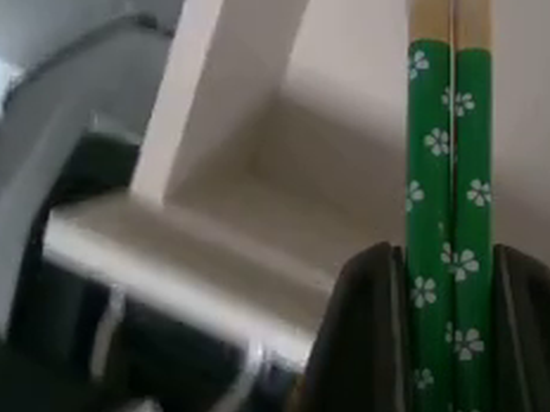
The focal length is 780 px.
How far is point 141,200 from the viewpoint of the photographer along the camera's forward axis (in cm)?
41.1

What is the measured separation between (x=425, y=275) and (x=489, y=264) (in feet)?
0.039

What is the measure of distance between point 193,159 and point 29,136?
348 mm

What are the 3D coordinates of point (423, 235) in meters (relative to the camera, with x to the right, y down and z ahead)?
(0.027, 0.006, 0.139)

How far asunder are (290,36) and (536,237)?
0.200 metres

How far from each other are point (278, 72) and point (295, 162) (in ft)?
0.192

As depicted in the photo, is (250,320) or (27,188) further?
(27,188)

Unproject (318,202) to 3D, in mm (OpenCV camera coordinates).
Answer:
(30, -1, 518)

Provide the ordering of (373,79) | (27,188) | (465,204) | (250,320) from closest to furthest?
(465,204) → (250,320) → (373,79) → (27,188)

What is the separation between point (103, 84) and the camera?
70.7 cm

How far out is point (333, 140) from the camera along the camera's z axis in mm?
514

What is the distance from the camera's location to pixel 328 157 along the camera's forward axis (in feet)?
1.694

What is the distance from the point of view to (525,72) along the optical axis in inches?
18.57

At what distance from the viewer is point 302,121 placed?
20.45 inches

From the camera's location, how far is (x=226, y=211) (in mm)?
431

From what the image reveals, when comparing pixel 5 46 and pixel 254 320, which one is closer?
pixel 254 320

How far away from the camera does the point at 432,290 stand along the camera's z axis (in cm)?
13.6

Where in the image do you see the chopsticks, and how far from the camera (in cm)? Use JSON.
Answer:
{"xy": [439, 223], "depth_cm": 14.0}
